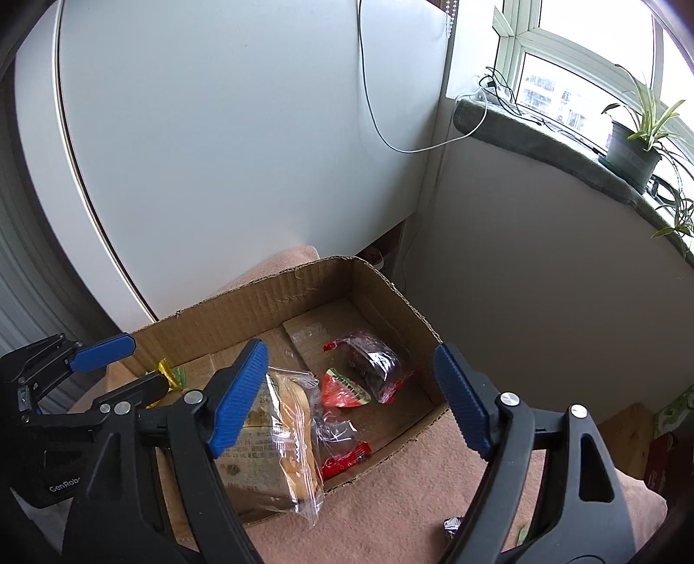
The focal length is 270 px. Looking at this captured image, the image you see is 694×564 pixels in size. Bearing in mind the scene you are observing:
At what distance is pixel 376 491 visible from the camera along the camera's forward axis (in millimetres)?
159

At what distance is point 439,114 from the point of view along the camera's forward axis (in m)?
0.490

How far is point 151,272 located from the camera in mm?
215

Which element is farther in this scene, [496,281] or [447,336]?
[447,336]

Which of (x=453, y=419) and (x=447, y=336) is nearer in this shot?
(x=453, y=419)

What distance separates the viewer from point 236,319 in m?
0.228

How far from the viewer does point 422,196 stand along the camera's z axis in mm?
646

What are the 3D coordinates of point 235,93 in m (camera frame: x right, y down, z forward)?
(-0.105, -0.167, 0.189)

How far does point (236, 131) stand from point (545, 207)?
56.0 centimetres

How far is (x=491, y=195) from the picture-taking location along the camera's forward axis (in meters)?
0.511

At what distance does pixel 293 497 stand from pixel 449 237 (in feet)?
2.140

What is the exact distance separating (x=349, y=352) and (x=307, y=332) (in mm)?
58

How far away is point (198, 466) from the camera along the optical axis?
0.044 meters

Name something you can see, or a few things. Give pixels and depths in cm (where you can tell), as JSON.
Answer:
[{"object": "large clear-wrapped bread loaf", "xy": [278, 438]}, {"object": "red wedge-shaped packet", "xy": [343, 391], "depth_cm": 19.5}]

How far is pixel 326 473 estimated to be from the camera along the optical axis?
6.27 inches

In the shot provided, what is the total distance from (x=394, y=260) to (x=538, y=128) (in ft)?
1.806

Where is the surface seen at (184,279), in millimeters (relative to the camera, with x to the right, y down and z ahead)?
(-181, 5, 255)

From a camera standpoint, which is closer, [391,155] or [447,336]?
[391,155]
